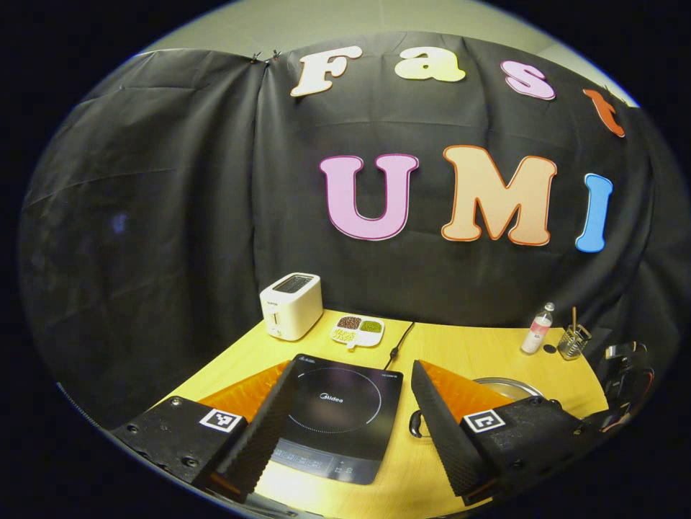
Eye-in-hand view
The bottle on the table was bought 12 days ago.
Prompt: Need to know the nearer one: the white toaster seen at (x=291, y=306) or the cooktop seen at (x=334, y=418).
Response: The cooktop

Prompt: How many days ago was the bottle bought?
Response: 12 days ago

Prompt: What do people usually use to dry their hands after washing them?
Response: A towel

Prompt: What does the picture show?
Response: A gripper's two jaws reach over a yellow tabletop with kitchen items on it, in front of a black curtain decorated with colourful letters.

